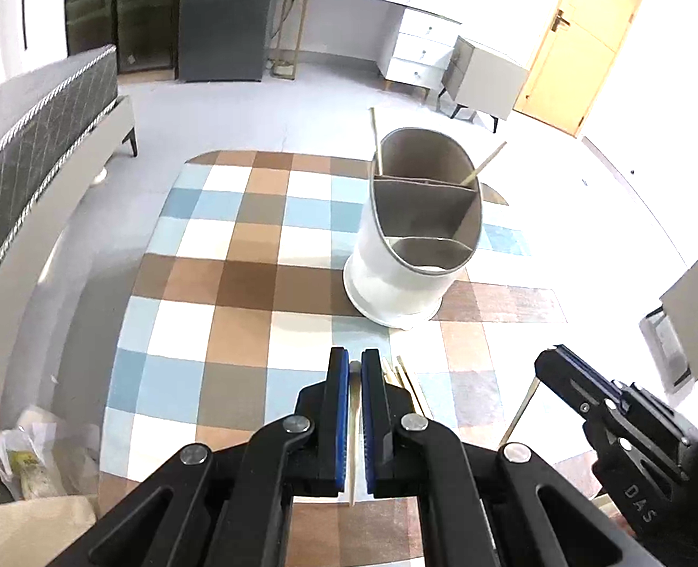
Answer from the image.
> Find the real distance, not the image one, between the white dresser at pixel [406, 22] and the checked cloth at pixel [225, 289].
1774 millimeters.
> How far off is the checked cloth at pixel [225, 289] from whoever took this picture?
345 millimeters.
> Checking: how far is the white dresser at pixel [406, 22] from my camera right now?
1337 millimeters.
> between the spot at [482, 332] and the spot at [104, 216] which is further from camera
The spot at [104, 216].
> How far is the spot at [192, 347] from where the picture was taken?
298 millimeters.
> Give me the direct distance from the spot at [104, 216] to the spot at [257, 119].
776 millimeters.
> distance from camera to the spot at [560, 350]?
145 millimeters.
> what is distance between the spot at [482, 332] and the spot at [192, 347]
328 millimeters.
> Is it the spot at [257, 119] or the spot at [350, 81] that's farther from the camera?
The spot at [350, 81].
